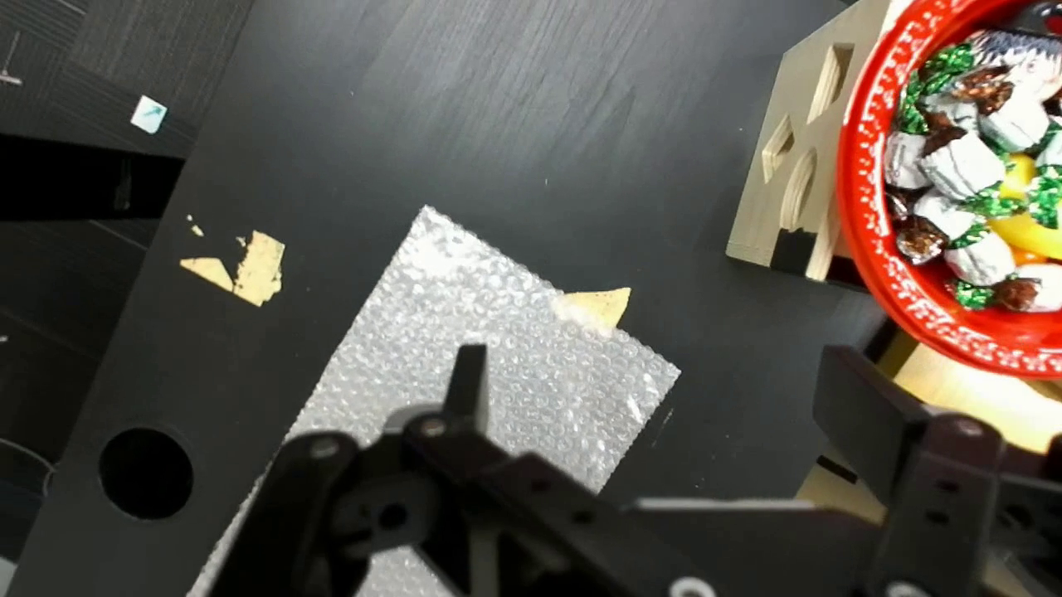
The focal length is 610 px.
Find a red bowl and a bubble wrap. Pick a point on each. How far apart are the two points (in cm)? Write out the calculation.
Red bowl: at (1008, 342), depth ~ 24.9 cm
Bubble wrap: at (581, 382), depth ~ 43.4 cm
Difference across the image ~ 16.6 cm
Depth difference = 43.4 - 24.9 = 18.5 cm
Distance = sqrt(difference across the image**2 + depth difference**2) = sqrt(16.6**2 + 18.5**2) = 24.9 cm
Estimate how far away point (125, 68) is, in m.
1.16
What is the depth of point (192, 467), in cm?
45.5
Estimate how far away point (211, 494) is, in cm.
45.7
